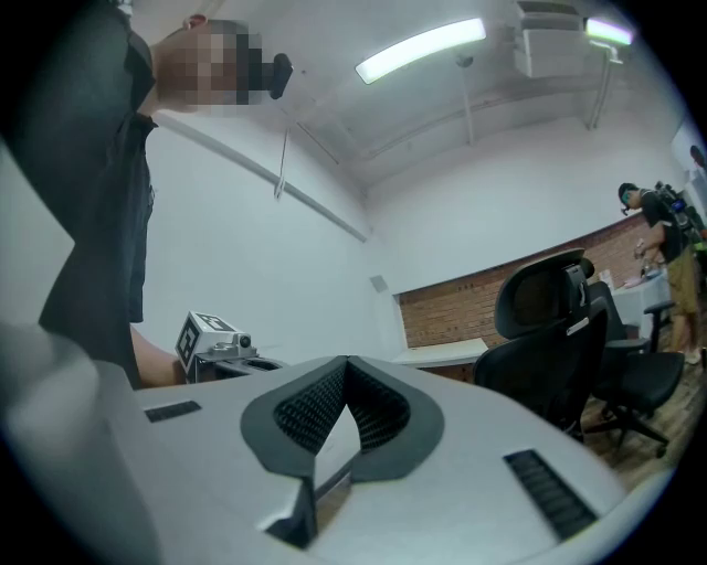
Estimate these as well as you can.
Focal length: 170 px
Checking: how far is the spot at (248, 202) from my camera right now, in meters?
0.85
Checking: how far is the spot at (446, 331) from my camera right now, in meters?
1.69
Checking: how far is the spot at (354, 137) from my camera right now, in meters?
1.75
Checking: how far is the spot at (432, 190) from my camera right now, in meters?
1.90
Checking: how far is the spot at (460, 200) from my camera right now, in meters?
1.70
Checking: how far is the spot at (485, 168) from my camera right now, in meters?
1.55
